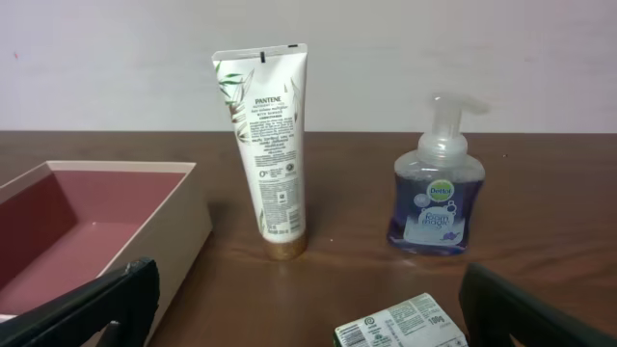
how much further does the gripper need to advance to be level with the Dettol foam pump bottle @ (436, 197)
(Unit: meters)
0.181 meters
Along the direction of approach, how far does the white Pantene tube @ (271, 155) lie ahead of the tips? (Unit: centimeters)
18.2 centimeters
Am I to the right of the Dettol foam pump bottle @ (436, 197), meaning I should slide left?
Nope
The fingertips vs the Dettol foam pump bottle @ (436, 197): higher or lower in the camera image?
Lower
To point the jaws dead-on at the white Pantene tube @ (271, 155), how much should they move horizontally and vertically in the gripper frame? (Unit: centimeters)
Left 3.1 centimeters, then down 2.9 centimeters
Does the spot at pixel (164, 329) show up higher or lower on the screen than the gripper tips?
Lower
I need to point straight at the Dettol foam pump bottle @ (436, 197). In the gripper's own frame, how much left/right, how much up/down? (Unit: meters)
Right 0.119 meters, then down 0.069 meters
